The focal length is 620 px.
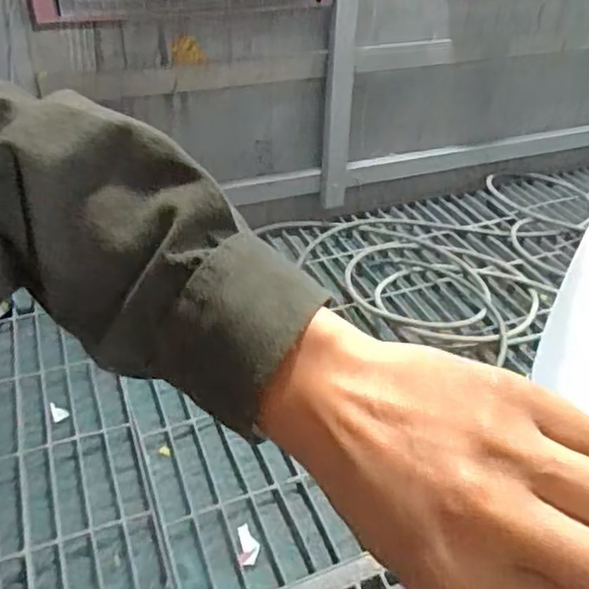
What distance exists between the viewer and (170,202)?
0.264 meters

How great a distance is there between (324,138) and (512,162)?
70.3 centimetres

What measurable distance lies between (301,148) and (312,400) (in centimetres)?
147.3

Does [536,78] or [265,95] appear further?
[536,78]

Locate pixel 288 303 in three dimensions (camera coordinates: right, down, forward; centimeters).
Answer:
(-0.2, 0.3, 25.4)

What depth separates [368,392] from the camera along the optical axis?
23.3cm

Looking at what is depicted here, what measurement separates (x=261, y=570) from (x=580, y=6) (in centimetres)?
167.0

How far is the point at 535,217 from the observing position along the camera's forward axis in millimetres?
1722

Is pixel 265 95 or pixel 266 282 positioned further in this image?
pixel 265 95

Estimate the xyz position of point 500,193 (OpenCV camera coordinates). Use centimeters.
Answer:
(67.0, -33.2, 195.9)

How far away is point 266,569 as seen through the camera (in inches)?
38.39

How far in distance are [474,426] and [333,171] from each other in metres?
1.551

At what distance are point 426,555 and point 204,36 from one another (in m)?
1.290

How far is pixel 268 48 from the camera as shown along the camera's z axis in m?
1.369

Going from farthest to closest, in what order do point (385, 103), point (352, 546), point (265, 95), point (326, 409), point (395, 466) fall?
point (385, 103), point (265, 95), point (352, 546), point (326, 409), point (395, 466)

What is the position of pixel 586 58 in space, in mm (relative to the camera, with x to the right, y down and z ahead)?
(900, -725, 1796)

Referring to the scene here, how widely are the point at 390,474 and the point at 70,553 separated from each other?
92.3 cm

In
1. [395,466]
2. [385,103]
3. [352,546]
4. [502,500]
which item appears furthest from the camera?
[385,103]

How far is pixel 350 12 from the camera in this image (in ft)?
4.685

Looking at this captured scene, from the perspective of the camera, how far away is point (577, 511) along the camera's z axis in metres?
0.187

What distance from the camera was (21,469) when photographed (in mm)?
1117

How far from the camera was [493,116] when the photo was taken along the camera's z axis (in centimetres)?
184.9
